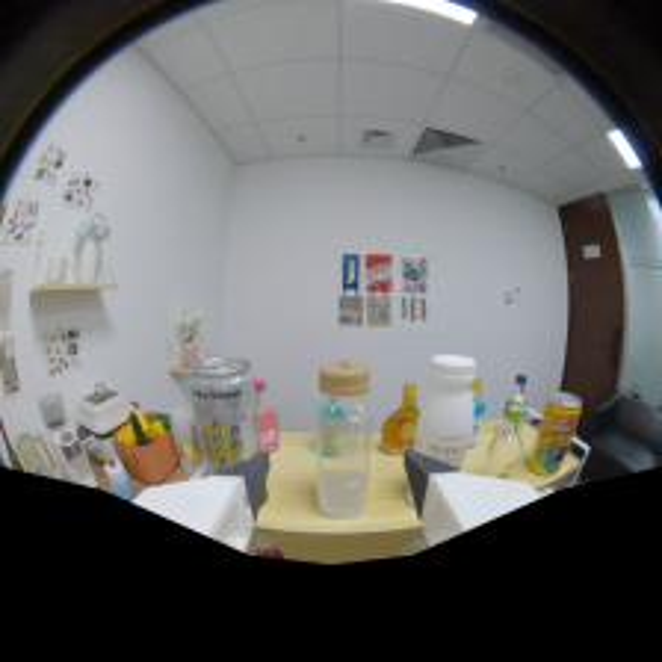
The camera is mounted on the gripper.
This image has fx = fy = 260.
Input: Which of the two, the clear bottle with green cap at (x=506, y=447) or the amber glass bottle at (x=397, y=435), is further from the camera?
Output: the amber glass bottle
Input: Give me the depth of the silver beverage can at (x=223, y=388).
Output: around 17.5 cm
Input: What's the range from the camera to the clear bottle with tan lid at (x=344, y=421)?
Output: around 18.6 cm
